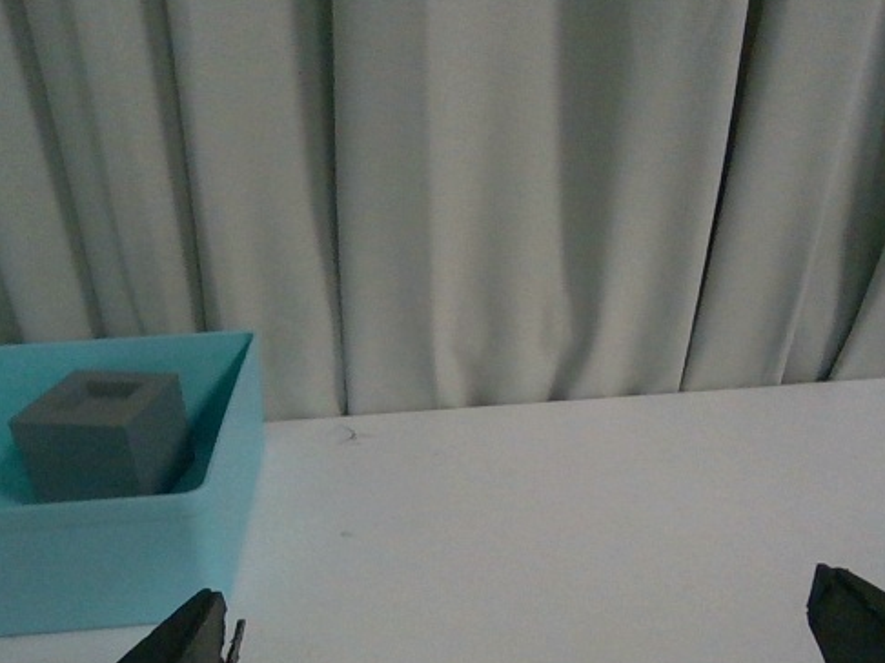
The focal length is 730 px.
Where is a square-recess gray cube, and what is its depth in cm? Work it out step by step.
Pixel: (104, 434)
Endpoints: (16, 439), (188, 427)
Apparent size = sqrt((188 - 16)^2 + (439 - 427)^2) = 172 px
Real size ≈ 12.8 cm
Depth = focal length * real size / apparent size = 730 * 12.8 / 172 = 54.3 cm
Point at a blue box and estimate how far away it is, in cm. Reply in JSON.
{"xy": [88, 565], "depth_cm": 42.5}
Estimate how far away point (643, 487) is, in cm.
59.0
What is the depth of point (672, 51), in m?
0.527
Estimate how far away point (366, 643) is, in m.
0.451
